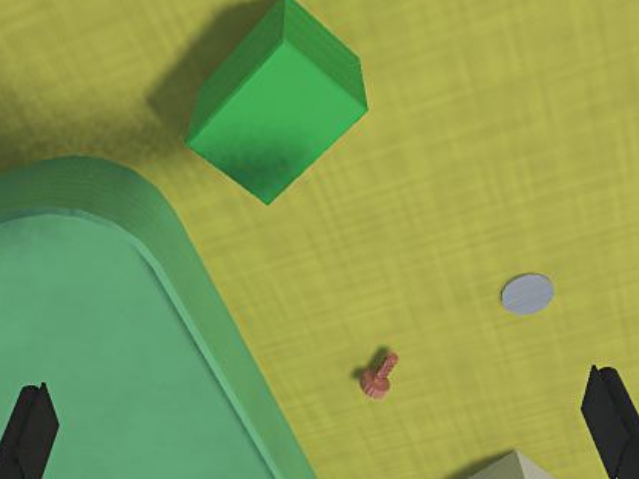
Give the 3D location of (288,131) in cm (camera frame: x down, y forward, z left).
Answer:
(-3.5, 23.6, 1.0)

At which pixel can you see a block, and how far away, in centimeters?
[277, 102], 23.0 centimeters

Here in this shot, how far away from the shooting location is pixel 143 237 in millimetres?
275

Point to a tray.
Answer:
(106,366)

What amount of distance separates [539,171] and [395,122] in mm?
65

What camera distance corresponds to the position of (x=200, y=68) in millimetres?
272

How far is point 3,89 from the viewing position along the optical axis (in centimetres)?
27.5

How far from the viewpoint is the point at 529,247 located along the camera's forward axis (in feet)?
1.066

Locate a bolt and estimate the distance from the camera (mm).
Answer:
[378,378], 358 mm

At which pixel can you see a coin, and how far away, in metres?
(527, 294), 0.338 metres

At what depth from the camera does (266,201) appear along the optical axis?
0.252 meters

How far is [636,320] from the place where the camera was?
351mm

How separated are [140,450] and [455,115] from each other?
9.76 inches

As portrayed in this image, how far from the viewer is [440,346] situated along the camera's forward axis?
35.9 centimetres

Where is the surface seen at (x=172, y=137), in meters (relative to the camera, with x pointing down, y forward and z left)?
(-0.041, 0.289, 0.059)

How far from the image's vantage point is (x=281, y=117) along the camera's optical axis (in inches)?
9.17
